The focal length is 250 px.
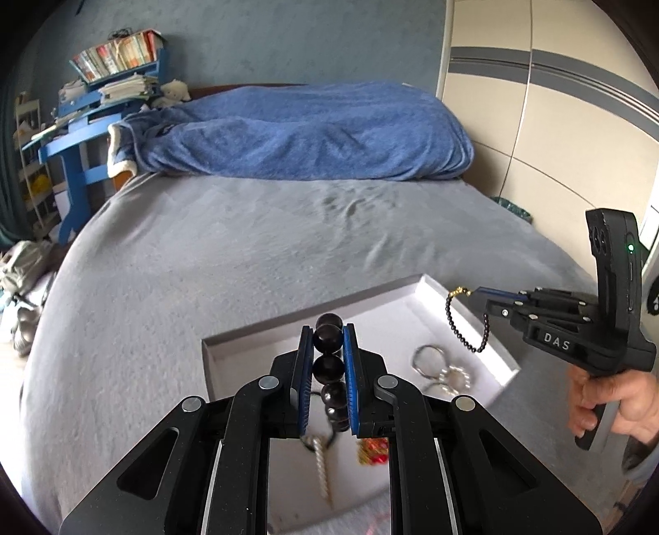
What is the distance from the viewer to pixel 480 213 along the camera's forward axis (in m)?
0.685

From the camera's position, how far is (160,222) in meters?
0.452

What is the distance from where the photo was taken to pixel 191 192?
596 millimetres

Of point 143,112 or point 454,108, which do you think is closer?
point 143,112

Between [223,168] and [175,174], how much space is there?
0.170 meters

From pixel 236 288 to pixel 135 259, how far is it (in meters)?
0.214

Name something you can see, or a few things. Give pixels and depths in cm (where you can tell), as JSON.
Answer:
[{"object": "grey bed sheet", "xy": [247, 247], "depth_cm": 41.2}, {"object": "shallow white box", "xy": [313, 319]}, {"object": "blue blanket", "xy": [309, 128], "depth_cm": 76.3}, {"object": "wardrobe", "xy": [556, 124]}]

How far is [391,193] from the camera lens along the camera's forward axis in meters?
0.714

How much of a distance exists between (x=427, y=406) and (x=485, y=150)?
1768 millimetres

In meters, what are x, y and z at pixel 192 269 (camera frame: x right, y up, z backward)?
(-0.211, 0.004, -0.352)

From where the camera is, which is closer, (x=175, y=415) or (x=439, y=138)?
(x=175, y=415)

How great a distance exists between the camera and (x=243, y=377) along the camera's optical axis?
8.98 inches

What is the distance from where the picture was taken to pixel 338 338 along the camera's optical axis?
0.379 ft

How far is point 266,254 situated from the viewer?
0.402 meters

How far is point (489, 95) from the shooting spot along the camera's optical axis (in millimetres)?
1093

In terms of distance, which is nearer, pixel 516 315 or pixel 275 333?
pixel 516 315

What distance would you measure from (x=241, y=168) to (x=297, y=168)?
18.5 centimetres

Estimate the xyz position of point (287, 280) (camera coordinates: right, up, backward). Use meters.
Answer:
(-0.060, -0.012, -0.361)
